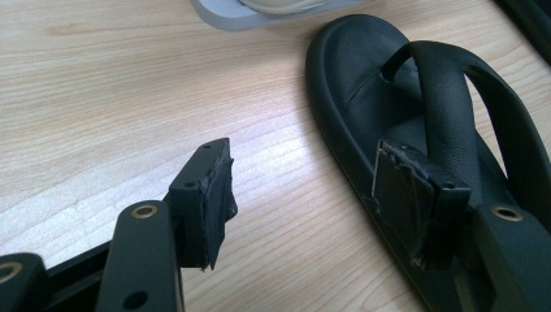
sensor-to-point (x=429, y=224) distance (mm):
76
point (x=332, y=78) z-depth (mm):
190
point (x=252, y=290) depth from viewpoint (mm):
146
